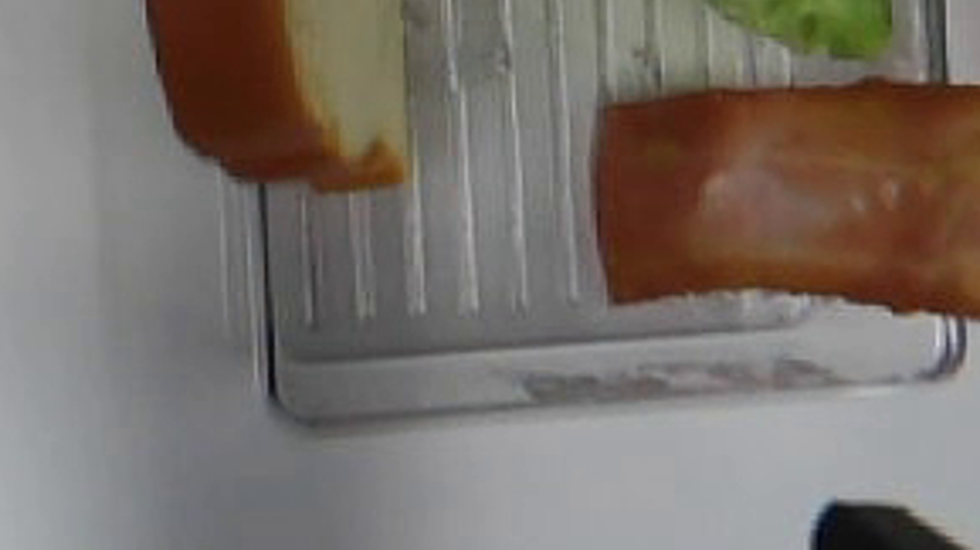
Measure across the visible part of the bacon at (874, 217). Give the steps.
Actual size ≈ 4.3 cm
Opposite edges: (871, 82), (876, 303)
Apparent size = √((876 − 871)² + (303 − 82)²) = 221 px
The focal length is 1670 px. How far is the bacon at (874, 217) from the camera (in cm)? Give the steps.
Depth = focal length × actual size ÷ apparent size = 1670 × 4.3 ÷ 221 = 32.5 cm
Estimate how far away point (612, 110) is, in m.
0.352
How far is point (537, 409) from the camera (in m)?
0.356
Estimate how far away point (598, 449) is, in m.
0.357
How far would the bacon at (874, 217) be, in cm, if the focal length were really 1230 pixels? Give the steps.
Depth = focal length × actual size ÷ apparent size = 1230 × 4.3 ÷ 221 = 23.9 cm
